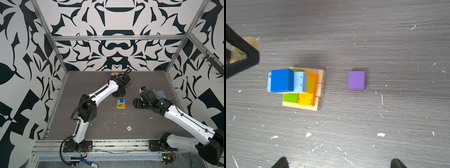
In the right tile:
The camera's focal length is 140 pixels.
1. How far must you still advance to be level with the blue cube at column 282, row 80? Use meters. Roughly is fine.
0.12 m
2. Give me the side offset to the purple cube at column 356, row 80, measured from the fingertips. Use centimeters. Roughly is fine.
right 3 cm
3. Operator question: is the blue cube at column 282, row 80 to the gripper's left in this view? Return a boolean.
true
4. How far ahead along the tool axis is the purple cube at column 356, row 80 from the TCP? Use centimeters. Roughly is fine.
17 cm
